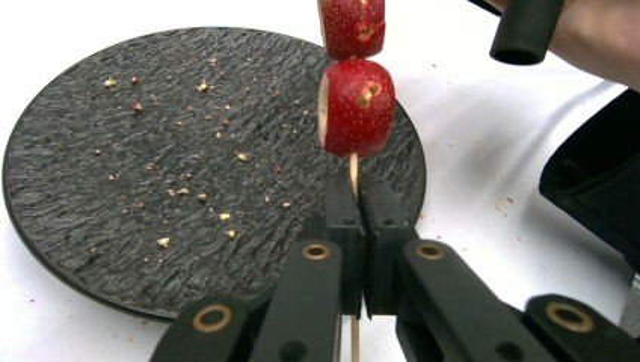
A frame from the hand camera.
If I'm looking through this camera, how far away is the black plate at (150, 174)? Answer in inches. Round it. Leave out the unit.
6
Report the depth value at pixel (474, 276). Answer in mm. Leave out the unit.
63
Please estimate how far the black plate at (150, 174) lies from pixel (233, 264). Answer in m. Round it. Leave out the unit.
0.07
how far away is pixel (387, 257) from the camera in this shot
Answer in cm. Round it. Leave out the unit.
8
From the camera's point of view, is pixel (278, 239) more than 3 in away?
yes
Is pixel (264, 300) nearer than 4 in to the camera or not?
yes
